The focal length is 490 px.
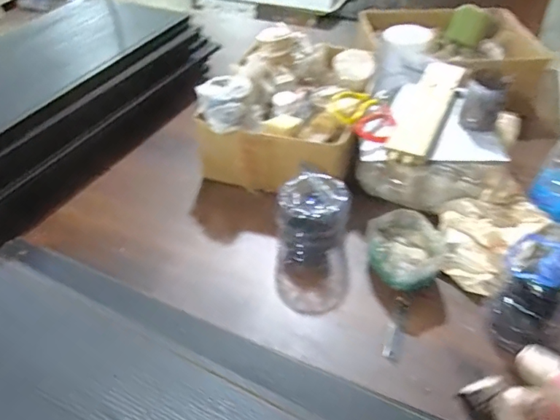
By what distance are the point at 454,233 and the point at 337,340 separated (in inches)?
9.08

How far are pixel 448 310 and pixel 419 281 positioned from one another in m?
0.057

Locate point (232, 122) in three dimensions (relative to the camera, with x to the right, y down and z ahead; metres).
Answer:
(-0.072, -0.135, 0.748)

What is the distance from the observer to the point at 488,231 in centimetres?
66.0

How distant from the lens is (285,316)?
636mm

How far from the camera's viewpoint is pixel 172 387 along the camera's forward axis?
52.1 centimetres

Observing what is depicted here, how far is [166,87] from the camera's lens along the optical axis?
94.5cm

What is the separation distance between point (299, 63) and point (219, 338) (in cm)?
55.7

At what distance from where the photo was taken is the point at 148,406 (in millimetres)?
517

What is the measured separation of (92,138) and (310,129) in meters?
0.374

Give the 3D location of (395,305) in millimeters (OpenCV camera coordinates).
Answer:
(155, 128, 653)

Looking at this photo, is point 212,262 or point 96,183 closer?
point 212,262

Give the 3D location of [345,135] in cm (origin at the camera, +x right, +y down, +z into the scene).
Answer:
(10.0, -11.3, 73.3)

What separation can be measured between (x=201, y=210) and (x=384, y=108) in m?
0.342

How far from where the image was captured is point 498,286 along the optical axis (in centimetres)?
63.4

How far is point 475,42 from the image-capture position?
102.3cm

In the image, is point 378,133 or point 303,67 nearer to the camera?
point 378,133

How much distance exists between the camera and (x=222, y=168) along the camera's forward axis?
31.72 inches

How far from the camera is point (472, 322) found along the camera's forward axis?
24.25 inches

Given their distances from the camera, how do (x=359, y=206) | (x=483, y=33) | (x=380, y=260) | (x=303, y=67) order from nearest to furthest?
(x=380, y=260) < (x=359, y=206) < (x=303, y=67) < (x=483, y=33)

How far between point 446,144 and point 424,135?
5.1 centimetres

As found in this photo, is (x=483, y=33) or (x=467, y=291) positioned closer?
(x=467, y=291)

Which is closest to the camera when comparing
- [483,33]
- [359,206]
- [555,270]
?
[555,270]
